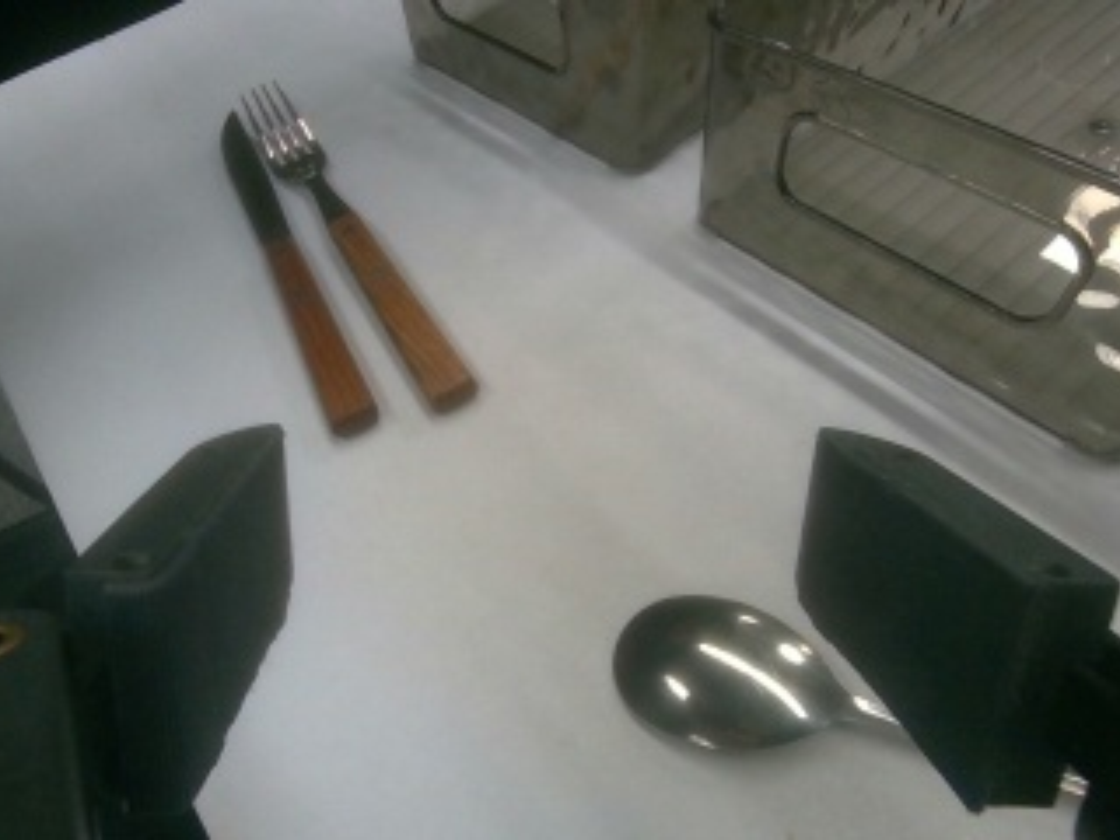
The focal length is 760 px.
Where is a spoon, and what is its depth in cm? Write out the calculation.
Position in the image: (719, 673)
Endpoints: (618, 641), (843, 716)
Size in the image = √((843 − 618)² + (716 − 641)²) = 237 px
Real size ≈ 5.5 cm
Depth = focal length × real size ÷ size in the image = 760 × 5.5 ÷ 237 = 17.6 cm
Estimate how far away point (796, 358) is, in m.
0.237
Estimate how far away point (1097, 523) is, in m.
0.194
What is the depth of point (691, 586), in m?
0.202
